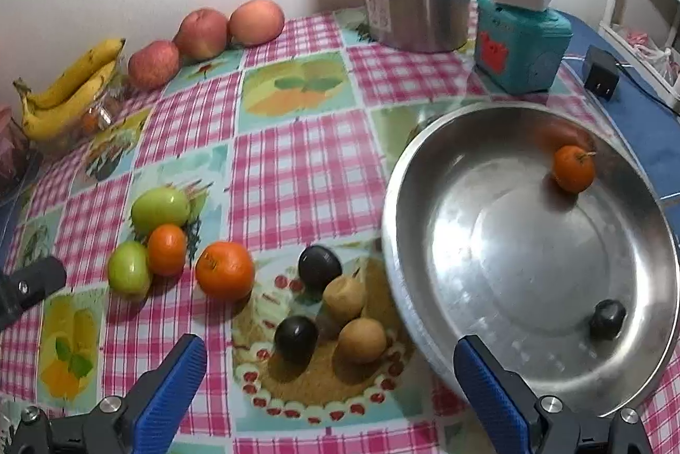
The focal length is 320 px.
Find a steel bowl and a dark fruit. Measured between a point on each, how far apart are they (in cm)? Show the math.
Steel bowl: pixel (489, 251), depth ≈ 19.2 cm
Dark fruit: pixel (318, 265), depth ≈ 18.9 cm
Offset in the image plane ≈ 11.2 cm
Depth offset = 19.2 − 18.9 = 0.3 cm
Total distance = √(offset in the image plane² + depth offset²) = √(11.2² + 0.3²) = 11.2 cm
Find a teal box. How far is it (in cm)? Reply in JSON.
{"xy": [521, 47], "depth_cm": 19.9}
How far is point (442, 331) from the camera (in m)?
0.167
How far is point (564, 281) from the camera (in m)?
0.172
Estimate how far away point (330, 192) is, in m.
0.232
